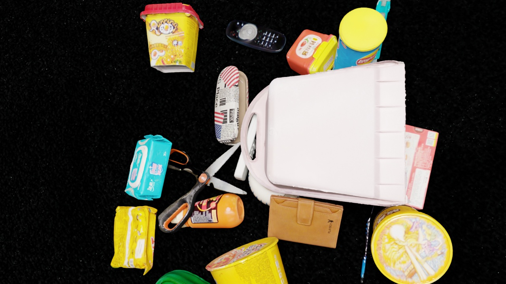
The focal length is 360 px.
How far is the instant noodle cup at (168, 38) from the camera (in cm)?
77.6
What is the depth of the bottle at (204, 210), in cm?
71.4
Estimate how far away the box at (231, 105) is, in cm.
73.9
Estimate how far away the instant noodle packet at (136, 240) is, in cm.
71.9
